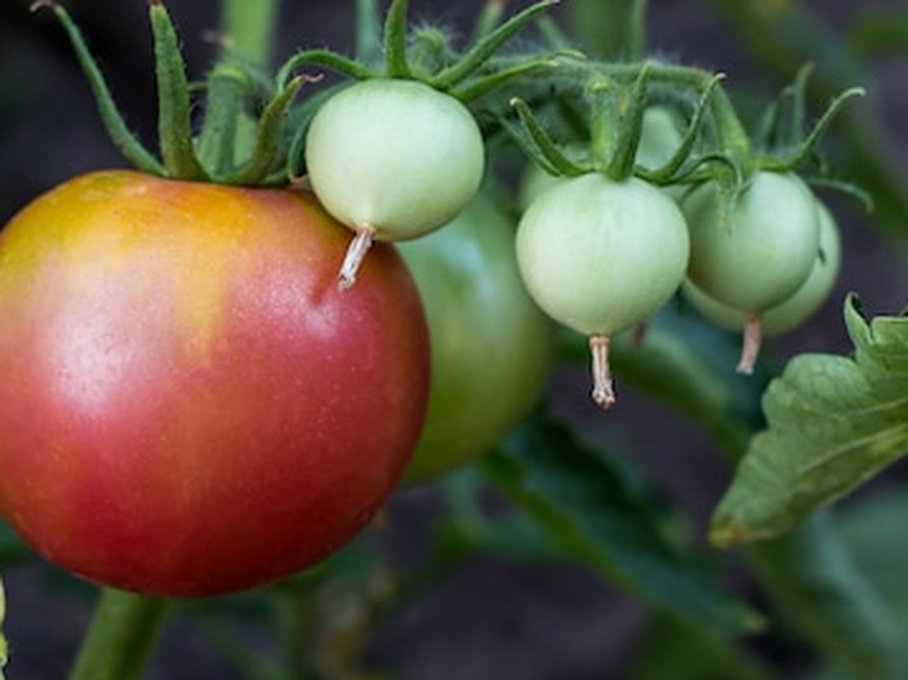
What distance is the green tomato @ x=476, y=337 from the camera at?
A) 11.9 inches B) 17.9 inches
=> B)
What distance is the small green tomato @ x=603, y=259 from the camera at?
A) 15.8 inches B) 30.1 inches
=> A)
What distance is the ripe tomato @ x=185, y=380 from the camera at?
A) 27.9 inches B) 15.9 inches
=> B)
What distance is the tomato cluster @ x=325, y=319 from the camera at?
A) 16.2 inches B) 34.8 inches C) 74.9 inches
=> A)
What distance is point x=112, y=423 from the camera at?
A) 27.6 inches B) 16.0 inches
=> B)
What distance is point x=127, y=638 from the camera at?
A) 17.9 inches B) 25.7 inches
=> A)
